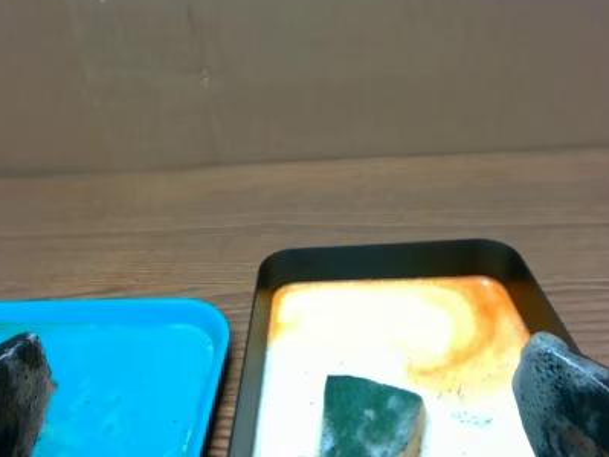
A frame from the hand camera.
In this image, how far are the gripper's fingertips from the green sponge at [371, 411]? 189 millimeters away.
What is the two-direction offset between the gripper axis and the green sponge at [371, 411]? Move 47 millimeters right and 145 millimeters down.
